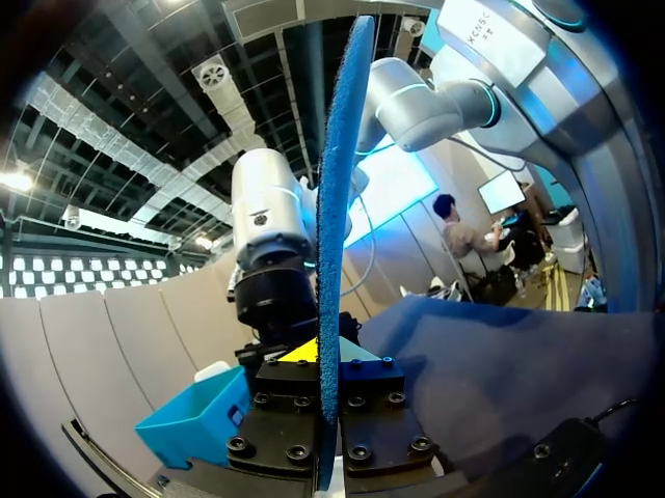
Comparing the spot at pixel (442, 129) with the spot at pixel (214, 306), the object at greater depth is the spot at pixel (214, 306).
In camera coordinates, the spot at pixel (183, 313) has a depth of 2.019 m.
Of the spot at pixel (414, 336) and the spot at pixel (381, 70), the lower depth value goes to the spot at pixel (381, 70).
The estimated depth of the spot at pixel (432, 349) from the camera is 0.423 m.
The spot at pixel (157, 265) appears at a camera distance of 6.097 m.
